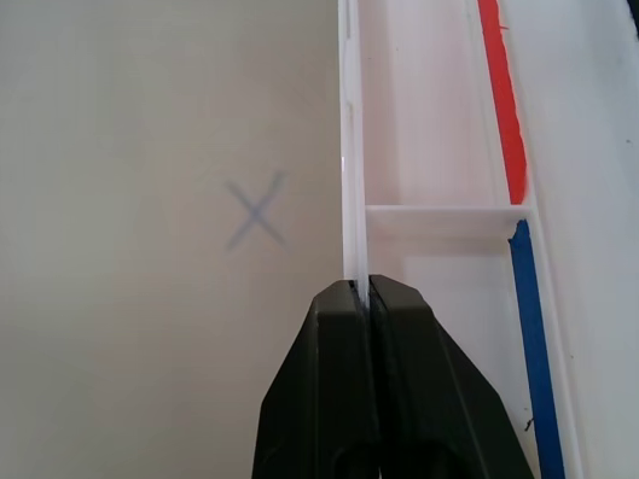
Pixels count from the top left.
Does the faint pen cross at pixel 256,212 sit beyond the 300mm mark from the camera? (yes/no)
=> no
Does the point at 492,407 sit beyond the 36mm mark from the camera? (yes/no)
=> yes
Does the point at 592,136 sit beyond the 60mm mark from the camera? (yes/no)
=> yes
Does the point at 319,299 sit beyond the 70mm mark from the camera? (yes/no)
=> yes
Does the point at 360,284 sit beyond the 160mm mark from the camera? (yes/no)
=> no
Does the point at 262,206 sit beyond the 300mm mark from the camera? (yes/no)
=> no
